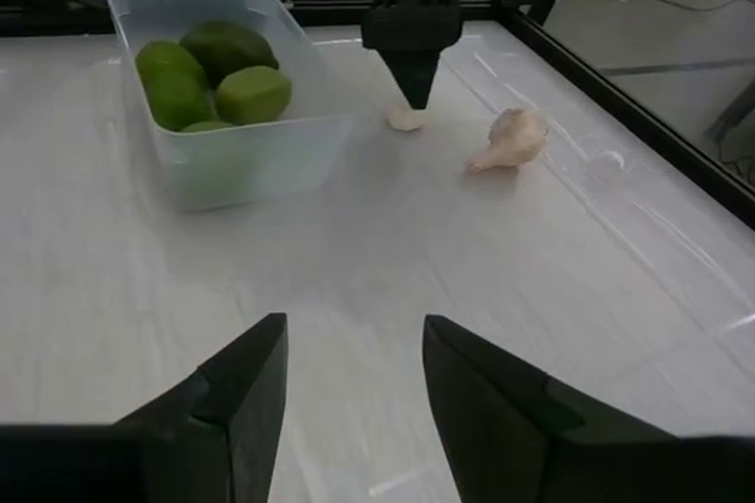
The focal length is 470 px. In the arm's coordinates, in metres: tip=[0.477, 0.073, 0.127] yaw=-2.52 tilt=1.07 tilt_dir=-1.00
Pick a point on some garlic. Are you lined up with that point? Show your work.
Garlic: at (519, 128)
Going straight down, the gripper lands at: (314, 477)
Offset right in the picture ≈ 0.154 m
Offset up in the picture ≈ 0.245 m
Picture right, in the arm's axes = (cos(yaw), sin(yaw)) = (cos(-2.52), sin(-2.52)) = (-0.813, -0.582)
Picture up, in the arm's axes = (-sin(yaw), cos(yaw)) = (0.582, -0.813)
Move = offset right · picture right + offset up · picture up = 0.154 · (-0.813, -0.582) + 0.245 · (0.582, -0.813) = (0.017, -0.289) m
Goal = tip + move = (0.477, 0.073) + (0.017, -0.289) = (0.494, -0.216) m
Length of the move = √(0.017² + (-0.289)²) = 0.289 m
Lined up (within 0.02 m)? 0.289 ≥ 0.02, so no
